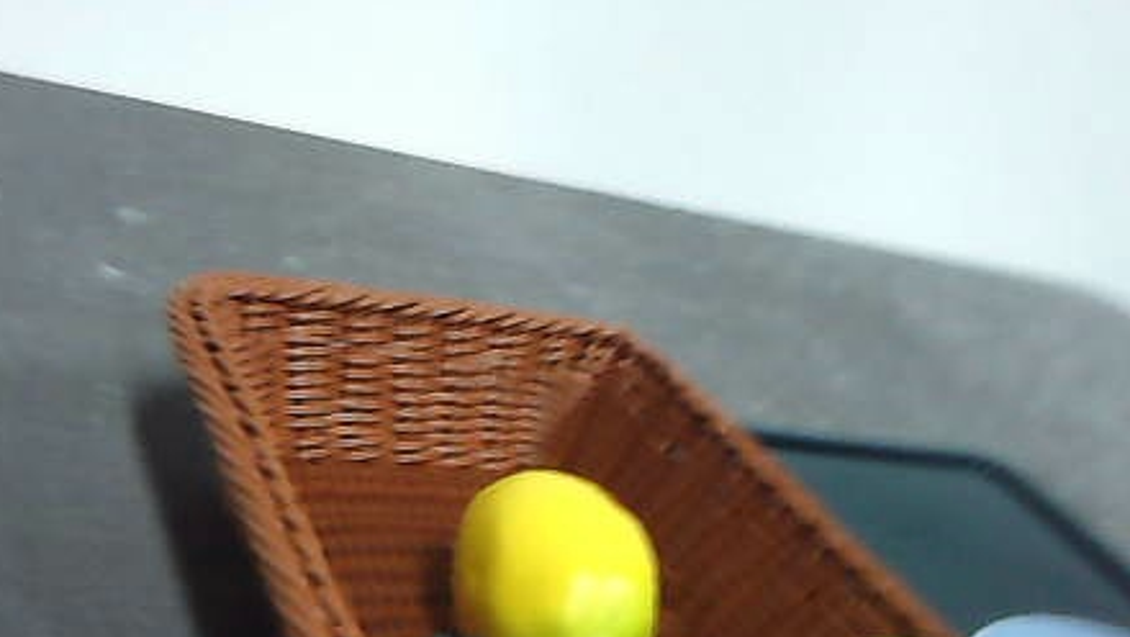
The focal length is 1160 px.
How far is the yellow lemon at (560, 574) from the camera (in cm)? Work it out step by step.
Actual size ~ 5.6 cm
Endpoints: (453, 574), (658, 574)
Apparent size = 658 - 453 = 205 px
Depth = focal length * actual size / apparent size = 1160 * 5.6 / 205 = 31.7 cm
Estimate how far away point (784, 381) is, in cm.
65.4
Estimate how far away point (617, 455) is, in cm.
43.7
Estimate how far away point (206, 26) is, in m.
0.70
